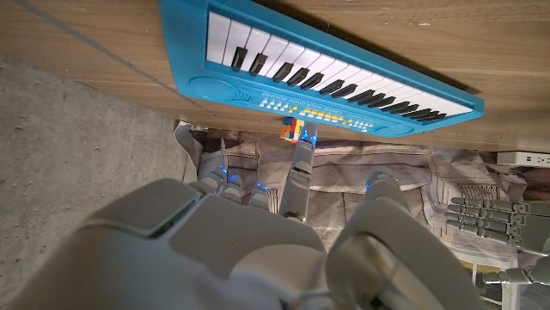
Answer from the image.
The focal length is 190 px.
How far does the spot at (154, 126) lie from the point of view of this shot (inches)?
Looks like 26.9 in.
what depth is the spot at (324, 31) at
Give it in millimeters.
Approximately 192 mm.
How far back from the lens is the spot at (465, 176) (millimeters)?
Looks like 799 mm.
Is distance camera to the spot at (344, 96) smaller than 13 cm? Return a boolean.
False
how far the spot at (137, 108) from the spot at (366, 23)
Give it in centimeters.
Close to 68.3 cm.
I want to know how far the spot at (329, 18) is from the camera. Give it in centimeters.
It's 17.5 cm away.
